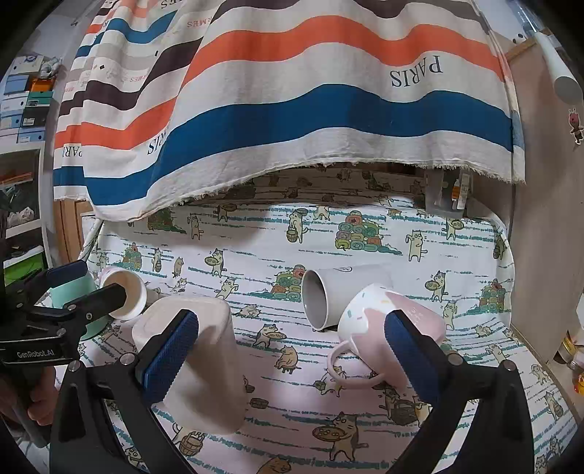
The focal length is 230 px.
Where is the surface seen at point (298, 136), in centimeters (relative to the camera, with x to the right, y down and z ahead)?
(1.0, -15.7, 29.4)

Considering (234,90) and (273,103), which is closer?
(234,90)

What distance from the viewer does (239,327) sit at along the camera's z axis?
28.6 cm

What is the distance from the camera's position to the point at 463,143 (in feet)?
0.711

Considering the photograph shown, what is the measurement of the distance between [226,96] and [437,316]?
1.164 feet

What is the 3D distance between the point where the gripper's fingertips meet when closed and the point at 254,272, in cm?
26.6

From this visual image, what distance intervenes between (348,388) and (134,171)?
0.512m

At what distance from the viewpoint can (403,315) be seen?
0.098 meters

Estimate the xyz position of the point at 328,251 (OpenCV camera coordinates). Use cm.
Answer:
(5.8, 0.9, 35.4)

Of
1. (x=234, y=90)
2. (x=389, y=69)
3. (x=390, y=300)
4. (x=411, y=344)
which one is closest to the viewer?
(x=411, y=344)

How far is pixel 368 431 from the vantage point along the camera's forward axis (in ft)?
0.428

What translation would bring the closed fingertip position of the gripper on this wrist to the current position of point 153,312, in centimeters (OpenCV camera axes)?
(-9.9, 1.0, 0.2)

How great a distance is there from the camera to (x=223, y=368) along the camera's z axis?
12.5 centimetres

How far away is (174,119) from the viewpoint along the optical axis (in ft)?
0.854

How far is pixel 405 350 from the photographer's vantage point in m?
0.083

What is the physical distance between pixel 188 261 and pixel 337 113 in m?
0.369

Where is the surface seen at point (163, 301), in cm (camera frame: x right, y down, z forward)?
(-9.7, 4.2, 14.6)

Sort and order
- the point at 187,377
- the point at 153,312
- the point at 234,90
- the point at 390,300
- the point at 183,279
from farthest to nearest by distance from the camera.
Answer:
the point at 183,279
the point at 234,90
the point at 390,300
the point at 153,312
the point at 187,377

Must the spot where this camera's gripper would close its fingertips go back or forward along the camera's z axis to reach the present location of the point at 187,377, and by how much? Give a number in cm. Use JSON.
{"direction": "back", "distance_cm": 2.0}

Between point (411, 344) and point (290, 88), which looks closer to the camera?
point (411, 344)

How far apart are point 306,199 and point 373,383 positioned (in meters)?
0.322

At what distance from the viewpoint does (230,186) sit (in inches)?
11.06

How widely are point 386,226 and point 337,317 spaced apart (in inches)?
6.52

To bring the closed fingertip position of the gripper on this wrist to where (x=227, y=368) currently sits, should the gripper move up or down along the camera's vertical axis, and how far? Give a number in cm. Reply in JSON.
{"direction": "down", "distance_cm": 4.6}

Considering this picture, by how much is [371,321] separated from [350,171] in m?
0.367

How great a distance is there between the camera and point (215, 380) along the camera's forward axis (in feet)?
0.393

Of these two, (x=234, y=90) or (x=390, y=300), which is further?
(x=234, y=90)
